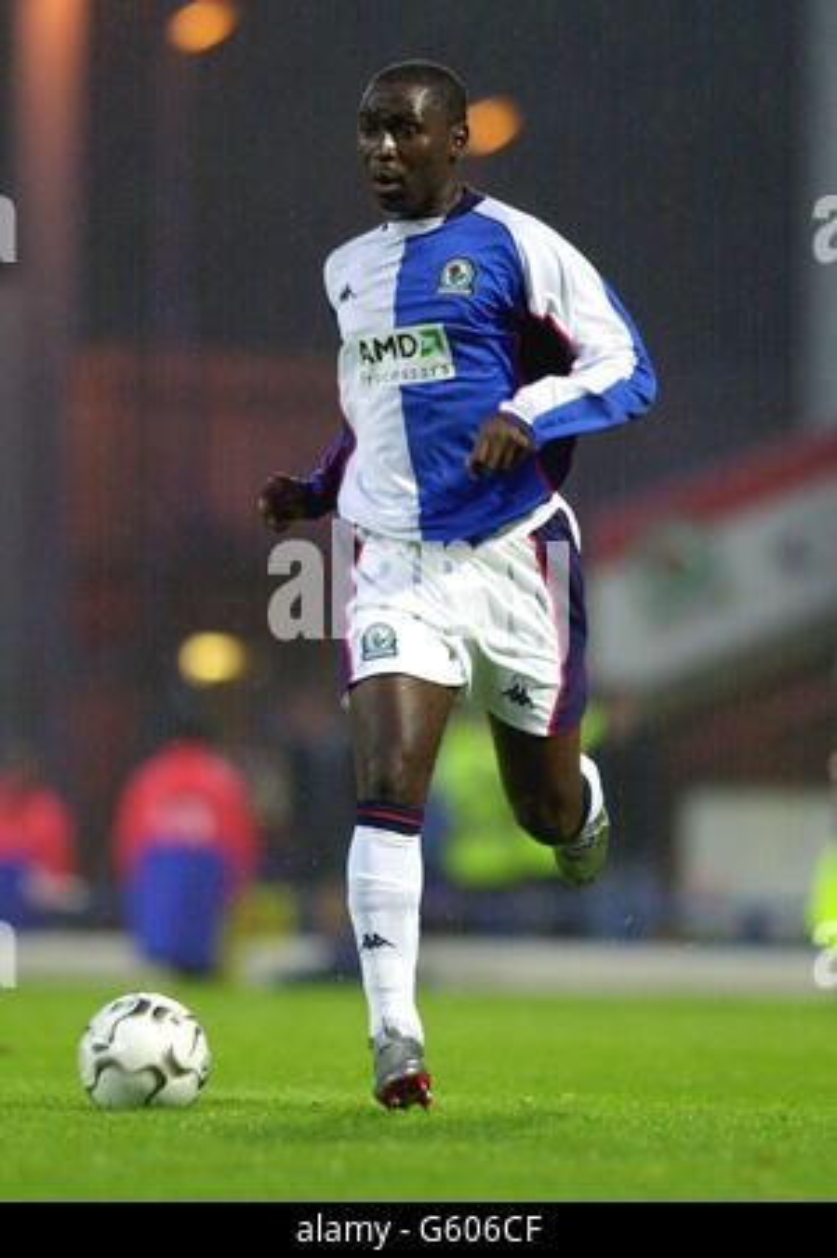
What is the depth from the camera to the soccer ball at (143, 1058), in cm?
1069.5
